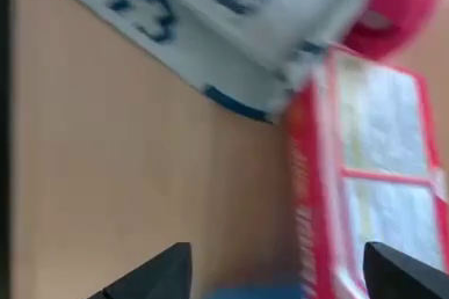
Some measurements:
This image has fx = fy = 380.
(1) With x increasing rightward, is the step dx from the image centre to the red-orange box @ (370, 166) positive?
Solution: yes
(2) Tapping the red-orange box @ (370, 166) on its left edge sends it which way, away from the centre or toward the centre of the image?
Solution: away from the centre
